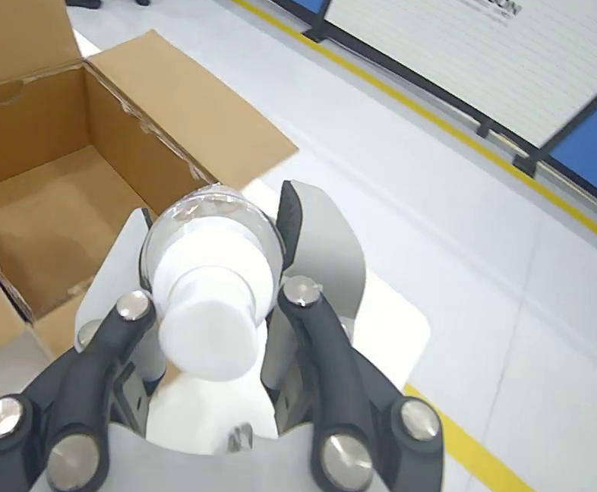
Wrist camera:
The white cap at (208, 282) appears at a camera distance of 7.7 cm.
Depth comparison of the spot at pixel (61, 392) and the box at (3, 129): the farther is the box at (3, 129).
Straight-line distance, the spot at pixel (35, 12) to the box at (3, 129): 16.1 cm.
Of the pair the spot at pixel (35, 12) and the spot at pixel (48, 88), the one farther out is the spot at pixel (48, 88).
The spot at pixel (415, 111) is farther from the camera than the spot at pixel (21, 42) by 184.3 cm.
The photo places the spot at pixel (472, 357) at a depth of 143.3 cm.
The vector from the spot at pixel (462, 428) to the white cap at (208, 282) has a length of 139.3 cm.
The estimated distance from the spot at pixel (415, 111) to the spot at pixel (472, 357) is 138.8 cm.
